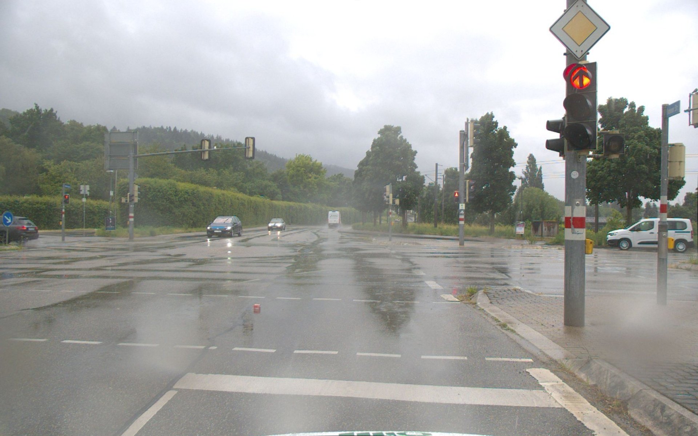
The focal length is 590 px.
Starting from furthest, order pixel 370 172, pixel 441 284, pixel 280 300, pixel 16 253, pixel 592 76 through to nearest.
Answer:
pixel 370 172, pixel 16 253, pixel 441 284, pixel 280 300, pixel 592 76

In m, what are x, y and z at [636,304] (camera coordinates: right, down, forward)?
(4.86, 1.48, 10.13)

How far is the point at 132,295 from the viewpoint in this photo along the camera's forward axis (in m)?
10.7

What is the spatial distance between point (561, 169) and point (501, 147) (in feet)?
126

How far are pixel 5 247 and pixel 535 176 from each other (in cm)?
2444

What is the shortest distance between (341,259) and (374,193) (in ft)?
115

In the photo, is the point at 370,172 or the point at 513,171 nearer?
the point at 513,171

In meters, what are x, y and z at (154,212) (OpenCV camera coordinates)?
(-16.69, -0.20, 48.87)

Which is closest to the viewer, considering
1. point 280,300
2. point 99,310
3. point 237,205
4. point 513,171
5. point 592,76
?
point 592,76

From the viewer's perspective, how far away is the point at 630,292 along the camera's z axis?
39.6ft

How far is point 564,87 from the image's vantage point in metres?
8.23

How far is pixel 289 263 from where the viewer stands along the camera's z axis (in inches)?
708

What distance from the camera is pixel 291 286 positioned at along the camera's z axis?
12.5 m

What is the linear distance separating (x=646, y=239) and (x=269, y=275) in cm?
2586

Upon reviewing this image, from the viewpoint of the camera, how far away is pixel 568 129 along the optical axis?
308 inches

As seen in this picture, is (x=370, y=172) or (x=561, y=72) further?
(x=370, y=172)

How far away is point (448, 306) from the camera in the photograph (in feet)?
31.3

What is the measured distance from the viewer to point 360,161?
65.8m

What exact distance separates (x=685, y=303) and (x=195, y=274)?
10.6m

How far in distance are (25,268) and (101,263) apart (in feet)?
35.1

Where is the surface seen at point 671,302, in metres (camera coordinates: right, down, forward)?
(5.68, 1.51, 10.54)

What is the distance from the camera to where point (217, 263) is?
1880 cm

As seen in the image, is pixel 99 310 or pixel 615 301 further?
pixel 615 301
